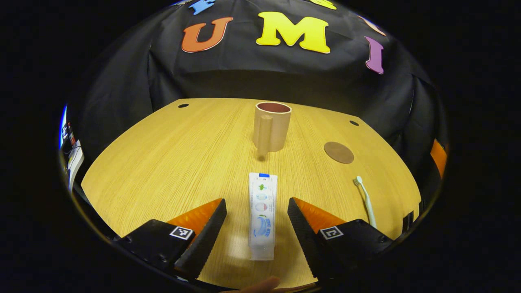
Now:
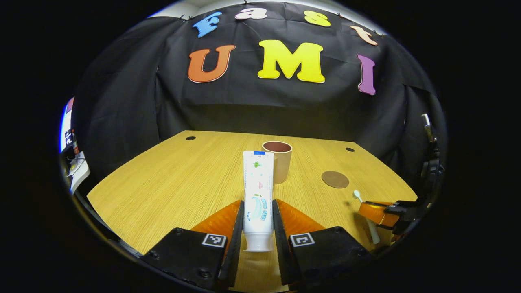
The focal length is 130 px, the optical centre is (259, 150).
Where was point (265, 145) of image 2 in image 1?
[260, 106]
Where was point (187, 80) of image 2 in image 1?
[180, 52]
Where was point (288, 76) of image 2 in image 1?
[290, 44]
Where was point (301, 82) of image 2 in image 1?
[304, 51]
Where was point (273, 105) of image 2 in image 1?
[272, 70]
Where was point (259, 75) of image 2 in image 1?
[258, 41]
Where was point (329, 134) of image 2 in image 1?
[332, 106]
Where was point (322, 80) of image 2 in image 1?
[327, 51]
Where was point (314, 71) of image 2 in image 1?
[318, 42]
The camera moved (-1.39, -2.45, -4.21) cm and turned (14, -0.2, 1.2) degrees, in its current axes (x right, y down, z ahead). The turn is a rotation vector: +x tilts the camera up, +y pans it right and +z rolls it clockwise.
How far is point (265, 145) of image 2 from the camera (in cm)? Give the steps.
In image 1: (260, 106)
Lens distortion: too large to triangulate
Depth ≈ 33.2 cm
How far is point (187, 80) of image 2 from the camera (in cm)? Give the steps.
In image 1: (180, 52)
Lens distortion: too large to triangulate
Depth ≈ 55.8 cm
